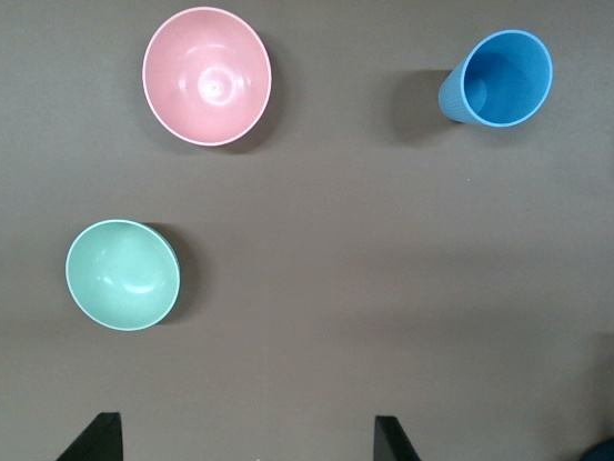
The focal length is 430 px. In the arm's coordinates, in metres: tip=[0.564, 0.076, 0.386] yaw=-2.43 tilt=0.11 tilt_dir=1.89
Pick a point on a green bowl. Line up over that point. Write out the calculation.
Green bowl: at (120, 266)
Where the gripper would land: (281, 249)
Error right in the picture ≈ -0.203 m
Error up in the picture ≈ -0.016 m
Picture right, in the arm's axes = (cos(yaw), sin(yaw)) = (cos(-2.43), sin(-2.43)) = (-0.757, -0.653)
Picture up, in the arm's axes = (-sin(yaw), cos(yaw)) = (0.653, -0.757)
Move = error right · picture right + error up · picture up = -0.203 · (-0.757, -0.653) + (-0.016) · (0.653, -0.757) = (0.143, 0.145) m
Target = tip + move = (0.564, 0.076) + (0.143, 0.145) = (0.707, 0.221) m
Length of the move = √(0.143² + 0.145²) = 0.204 m
Already lined up (within 0.02 m)? 0.204 ≥ 0.02, so no
